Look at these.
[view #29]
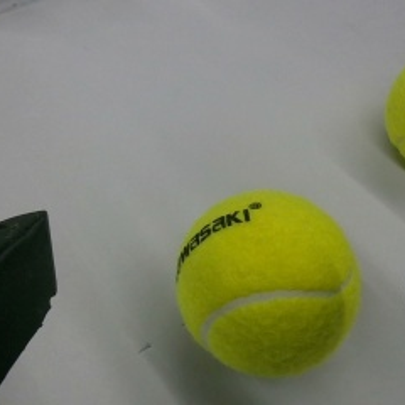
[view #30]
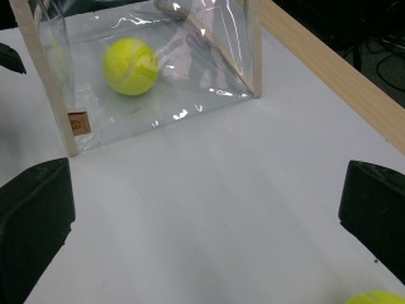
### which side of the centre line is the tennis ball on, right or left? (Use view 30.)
left

